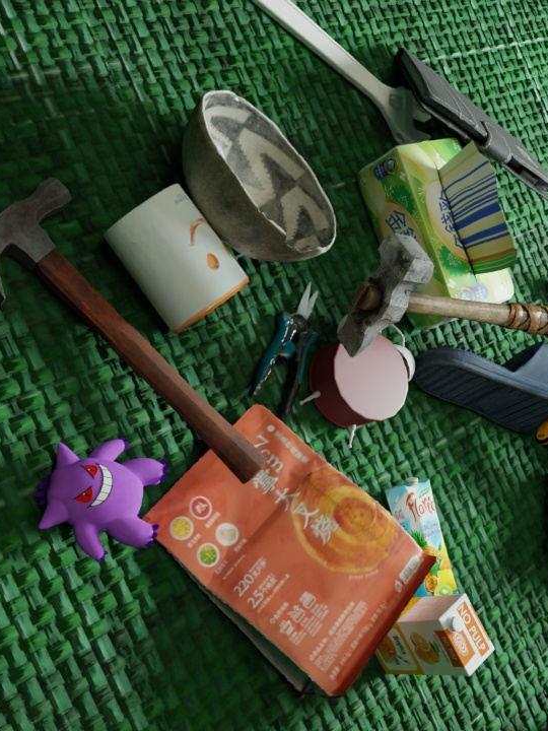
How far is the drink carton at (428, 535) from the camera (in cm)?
93.3
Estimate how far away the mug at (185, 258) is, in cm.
81.3
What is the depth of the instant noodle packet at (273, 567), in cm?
82.7
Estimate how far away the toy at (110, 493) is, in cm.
73.4
